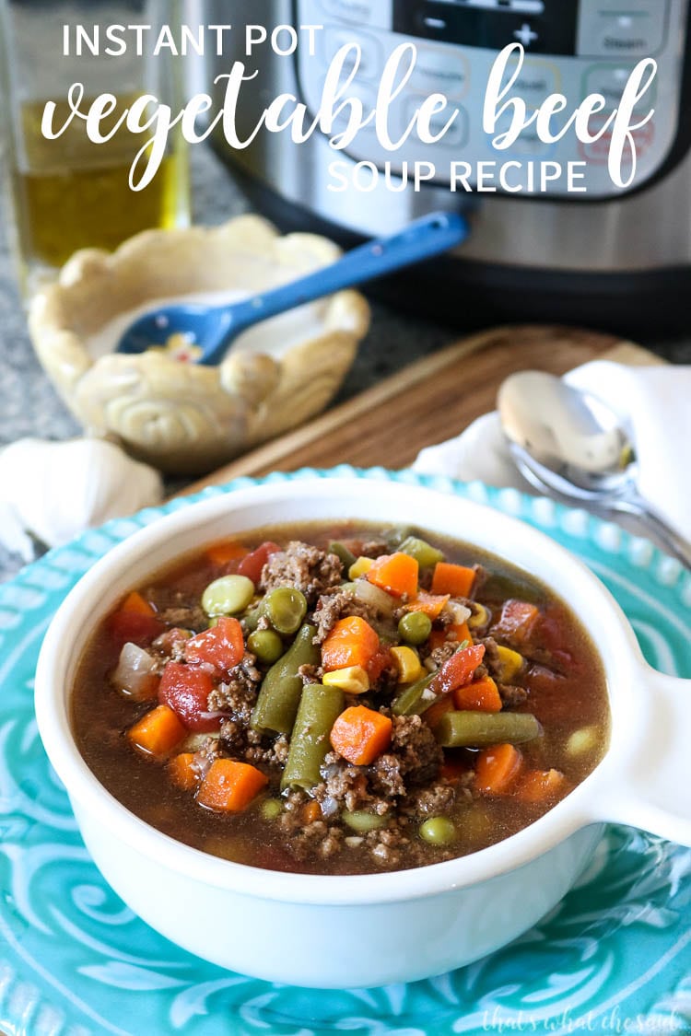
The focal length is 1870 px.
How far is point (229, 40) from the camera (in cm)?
64.7
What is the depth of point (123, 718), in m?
0.457
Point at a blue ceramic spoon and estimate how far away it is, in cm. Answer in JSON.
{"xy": [294, 293], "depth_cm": 63.9}
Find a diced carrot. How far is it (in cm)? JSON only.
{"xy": [230, 786], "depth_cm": 43.6}
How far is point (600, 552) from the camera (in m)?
0.533
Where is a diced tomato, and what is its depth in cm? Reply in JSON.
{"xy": [189, 695], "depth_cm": 45.5}
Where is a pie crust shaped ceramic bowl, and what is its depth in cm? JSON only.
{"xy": [172, 387], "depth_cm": 58.6}
